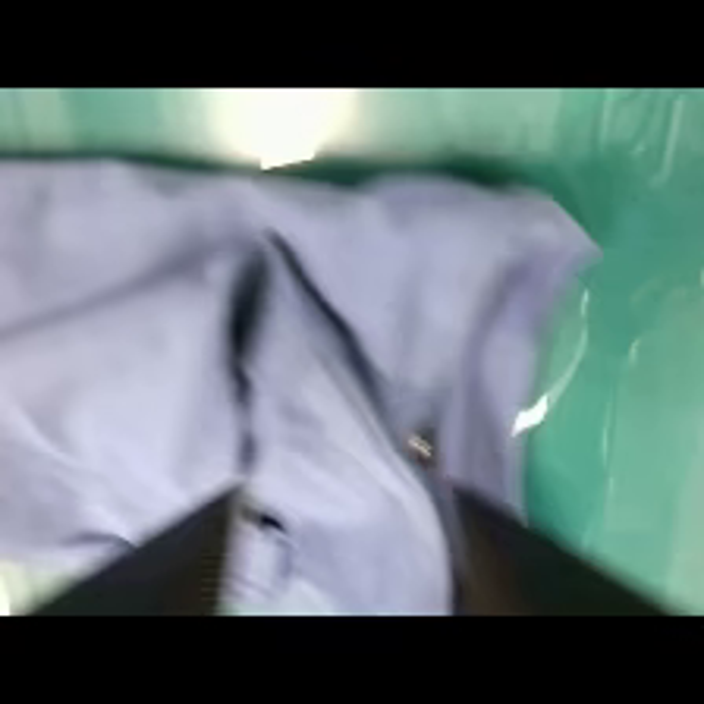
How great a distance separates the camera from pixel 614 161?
0.662 feet

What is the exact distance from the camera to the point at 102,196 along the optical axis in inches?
10.17

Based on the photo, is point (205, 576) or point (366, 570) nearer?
point (205, 576)

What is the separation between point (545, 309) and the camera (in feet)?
0.748

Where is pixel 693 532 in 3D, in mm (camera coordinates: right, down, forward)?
(130, 48, 244)

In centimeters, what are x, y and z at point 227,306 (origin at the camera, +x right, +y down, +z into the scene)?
(-2.8, -3.1, 25.9)

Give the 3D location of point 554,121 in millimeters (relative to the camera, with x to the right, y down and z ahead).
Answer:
(70, -76, 202)

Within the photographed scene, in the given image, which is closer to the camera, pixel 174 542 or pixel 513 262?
pixel 174 542

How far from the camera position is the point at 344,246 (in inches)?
9.33

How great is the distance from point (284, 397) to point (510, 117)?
12.3cm

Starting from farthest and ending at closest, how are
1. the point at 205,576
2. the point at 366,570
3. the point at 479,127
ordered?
the point at 366,570 > the point at 479,127 > the point at 205,576

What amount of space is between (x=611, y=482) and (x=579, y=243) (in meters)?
0.086

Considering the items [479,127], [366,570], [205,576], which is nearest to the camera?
[205,576]

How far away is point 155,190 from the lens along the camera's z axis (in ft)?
0.828

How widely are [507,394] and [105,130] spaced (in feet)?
0.541

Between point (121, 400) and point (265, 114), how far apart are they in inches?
4.94

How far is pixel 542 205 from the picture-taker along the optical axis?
0.208 metres

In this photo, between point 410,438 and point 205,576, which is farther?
point 410,438

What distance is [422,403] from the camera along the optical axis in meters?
0.262

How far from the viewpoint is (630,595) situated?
113 millimetres

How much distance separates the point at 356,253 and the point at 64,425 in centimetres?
14.8

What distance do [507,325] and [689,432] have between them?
0.066 meters

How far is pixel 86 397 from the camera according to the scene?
0.958ft
